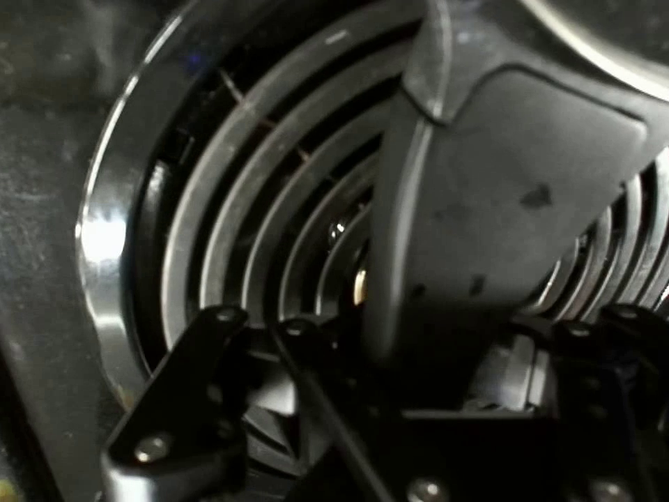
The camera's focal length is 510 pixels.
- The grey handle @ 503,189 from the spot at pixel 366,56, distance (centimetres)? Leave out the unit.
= 5.7
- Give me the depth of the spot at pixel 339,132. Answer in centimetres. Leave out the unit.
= 13.6
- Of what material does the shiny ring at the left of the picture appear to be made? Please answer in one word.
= Metal
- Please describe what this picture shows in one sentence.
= A close view from a gripper shows a dark grey handle held above a coiled electric stove burner with a shiny rim.
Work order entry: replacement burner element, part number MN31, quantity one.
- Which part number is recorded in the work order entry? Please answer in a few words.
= MN31
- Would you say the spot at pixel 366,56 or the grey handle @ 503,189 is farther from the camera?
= spot at pixel 366,56
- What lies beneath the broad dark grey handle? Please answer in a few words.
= A coiled stove burner
